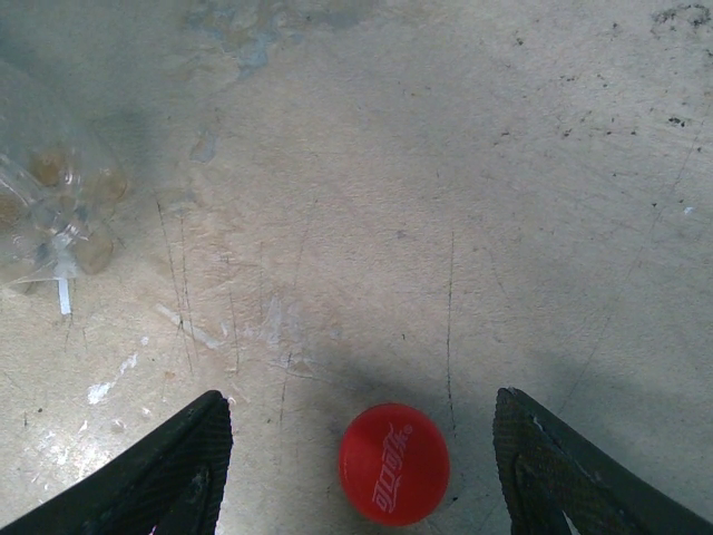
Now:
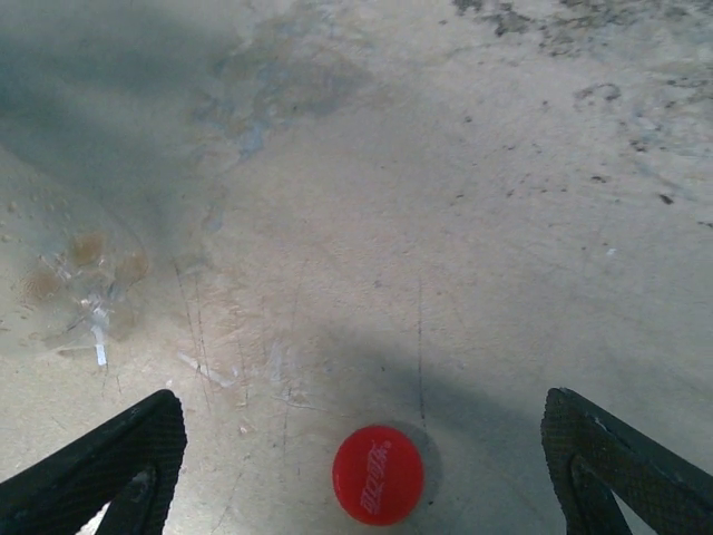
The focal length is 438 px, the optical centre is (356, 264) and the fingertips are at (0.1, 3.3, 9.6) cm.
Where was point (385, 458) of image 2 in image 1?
[405, 446]
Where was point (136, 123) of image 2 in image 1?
[115, 26]
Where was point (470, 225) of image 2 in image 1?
[517, 170]
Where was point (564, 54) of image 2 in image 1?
out of view
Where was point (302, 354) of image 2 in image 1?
[306, 314]
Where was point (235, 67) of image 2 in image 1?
out of view
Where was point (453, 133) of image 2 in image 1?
[501, 57]
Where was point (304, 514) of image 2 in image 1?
[301, 503]
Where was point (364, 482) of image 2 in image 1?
[378, 473]
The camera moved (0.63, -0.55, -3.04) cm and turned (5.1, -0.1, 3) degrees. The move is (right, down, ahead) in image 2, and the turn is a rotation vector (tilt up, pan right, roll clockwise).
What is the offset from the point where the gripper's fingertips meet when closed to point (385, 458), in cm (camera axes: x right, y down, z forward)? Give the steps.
Match in image 1: (405, 446)
Lens distortion: small
With the camera's turn undone = (405, 446) rotated by (-5.1, 0.1, -3) degrees = (419, 491)
Parallax in x = 419 - 385 = 34 px
Pixels from centre = 419 - 356 = 63 px
Depth = (focal length × move right - pixels from centre × move ahead) / parallax = (438 × 0.63 - 63 × (-3.04)) / 34 = (275.94 - (-191.52)) / 34 = 467.46 / 34 = 13.7 cm
Right of the camera = (x - centre x) × depth / focal length = (385 - 356) × 13.7 / 438 = 0.9 cm
Down from the camera = (y - centre y) × depth / focal length = (458 - 264) × 13.7 / 438 = 6.1 cm
Offset = (right, down, depth) - fingertips = (0.9, 6.1, 13.7) - (0.1, 3.3, 9.6) = (0.8, 2.8, 4.1) cm
Between the fingers? no
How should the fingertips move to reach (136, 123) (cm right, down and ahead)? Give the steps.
Match in image 1: (115, 26)
Lens distortion: small
With the camera's turn undone = (115, 26) rotated by (-5.1, 0.1, -3) degrees = (115, 87)
Parallax in y = 87 - 123 = -36 px
Pixels from centre = 87 - 264 = -177 px
Depth = (focal length × move down - pixels from centre × move ahead) / parallax = (438 × (-0.55) - (-177) × (-3.04)) / (-36) = (-240.9 - 538.08) / (-36) = -778.98 / (-36) = 21.6 cm
Right of the camera ≈ -11.0 cm
Down from the camera ≈ -7.1 cm
Offset = (right, down, depth) - fingertips = (-11.0, -7.1, 21.6) - (0.1, 3.3, 9.6) = (-11.1, -10.4, 12.0) cm
Between the fingers? no
